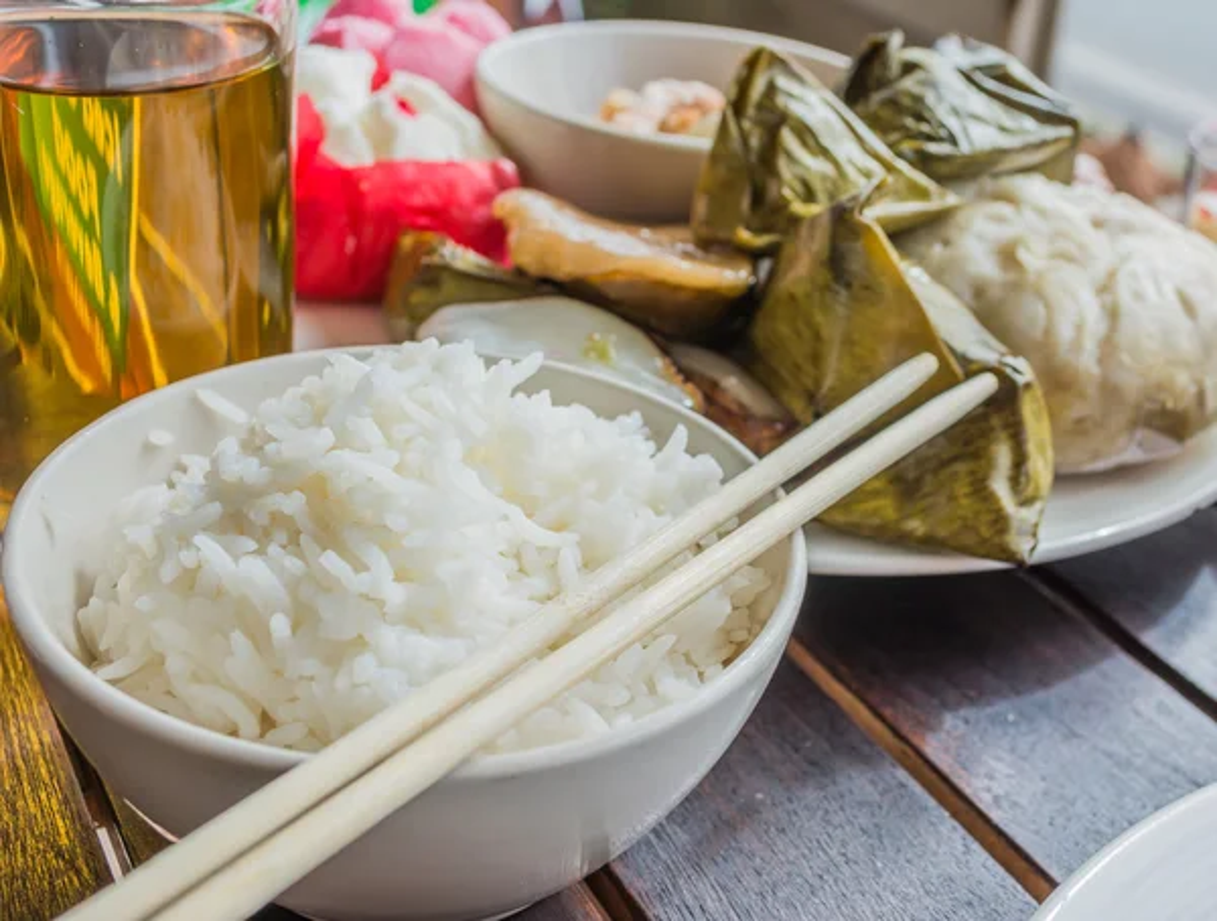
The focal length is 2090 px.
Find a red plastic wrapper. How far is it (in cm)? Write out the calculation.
Pixel: (384, 211)
Opposite edges: (297, 224), (518, 185)
Size in the image = √((518 − 297)² + (224 − 185)²) = 224 px
Actual size ≈ 5.3 cm
Distance from the camera = focal length × actual size ÷ size in the image = 2090 × 5.3 ÷ 224 = 49.5 cm
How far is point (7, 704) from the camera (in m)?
0.392
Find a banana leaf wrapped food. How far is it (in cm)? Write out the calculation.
Pixel: (875, 333)
Opposite edges: (790, 236), (1029, 556)
Size in the image = √((1029 − 790)² + (556 − 236)²) = 399 px
Actual size ≈ 8.3 cm
Distance from the camera = focal length × actual size ÷ size in the image = 2090 × 8.3 ÷ 399 = 43.5 cm
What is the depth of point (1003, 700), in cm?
41.6
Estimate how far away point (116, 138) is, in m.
0.412
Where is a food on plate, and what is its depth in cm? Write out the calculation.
Pixel: (400, 554)
Opposite edges: (96, 591), (717, 487)
Size in the image = √((717 − 96)² + (591 − 487)²) = 630 px
Actual size ≈ 10.5 cm
Distance from the camera = focal length × actual size ÷ size in the image = 2090 × 10.5 ÷ 630 = 34.8 cm
